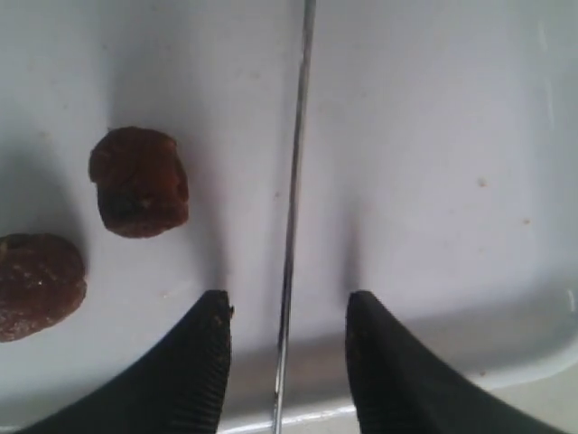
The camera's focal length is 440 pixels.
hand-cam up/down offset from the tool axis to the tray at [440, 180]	3.4 centimetres up
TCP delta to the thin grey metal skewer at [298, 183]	0.4 centimetres right, 3.4 centimetres up, 1.5 centimetres forward
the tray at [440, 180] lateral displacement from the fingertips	4.3 centimetres right
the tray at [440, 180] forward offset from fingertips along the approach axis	1.5 centimetres
